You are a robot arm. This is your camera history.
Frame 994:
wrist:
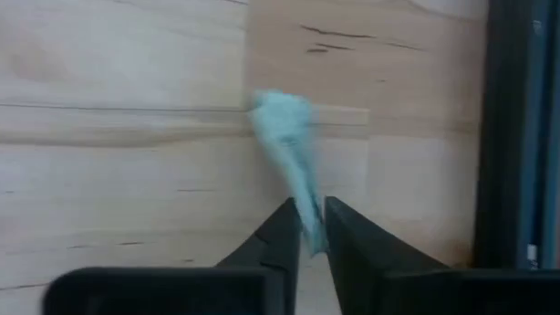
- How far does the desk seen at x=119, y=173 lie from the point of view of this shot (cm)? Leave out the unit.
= 10.3
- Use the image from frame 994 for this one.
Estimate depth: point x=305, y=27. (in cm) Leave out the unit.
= 11.4
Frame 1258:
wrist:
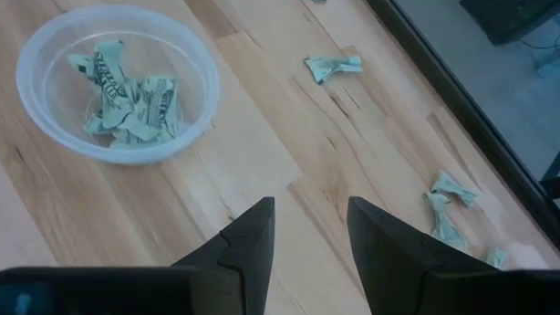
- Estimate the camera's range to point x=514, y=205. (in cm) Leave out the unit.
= 33.9
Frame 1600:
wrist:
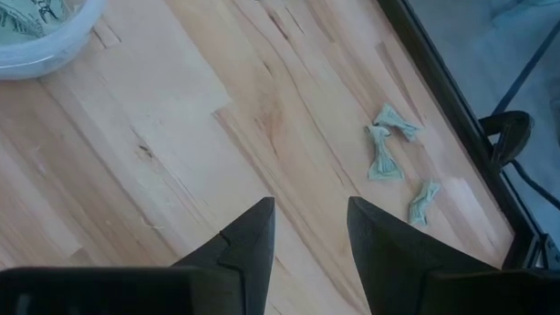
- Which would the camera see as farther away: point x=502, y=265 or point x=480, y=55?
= point x=480, y=55
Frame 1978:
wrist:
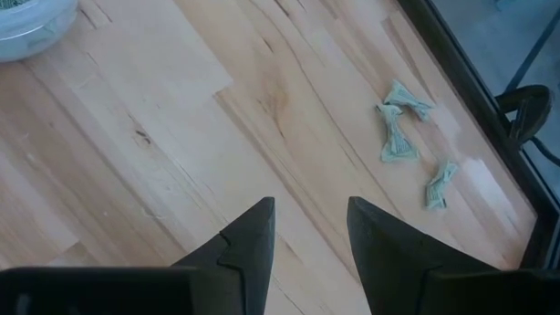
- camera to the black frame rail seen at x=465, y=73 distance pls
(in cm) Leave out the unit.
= 32.0
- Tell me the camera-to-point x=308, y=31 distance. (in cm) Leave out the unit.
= 25.3
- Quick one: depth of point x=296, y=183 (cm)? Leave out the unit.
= 21.7
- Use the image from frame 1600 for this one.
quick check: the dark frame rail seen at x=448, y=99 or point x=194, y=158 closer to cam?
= point x=194, y=158
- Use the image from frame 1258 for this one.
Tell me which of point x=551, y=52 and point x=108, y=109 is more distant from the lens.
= point x=551, y=52
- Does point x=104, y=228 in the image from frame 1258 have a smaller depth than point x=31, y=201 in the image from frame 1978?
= no
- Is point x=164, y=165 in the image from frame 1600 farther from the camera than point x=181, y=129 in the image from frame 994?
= yes
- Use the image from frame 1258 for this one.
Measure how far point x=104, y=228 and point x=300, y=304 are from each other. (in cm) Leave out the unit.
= 14.5
